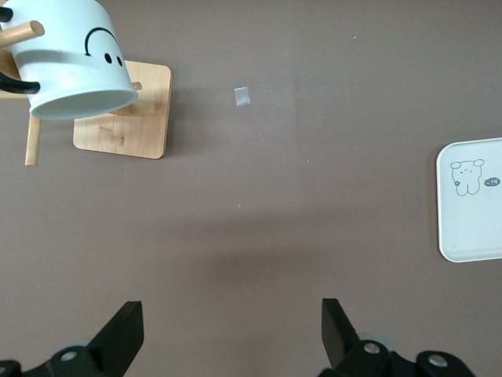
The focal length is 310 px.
[INFO] Own-frame vertical end effector shift toward the small pale scrap: Up
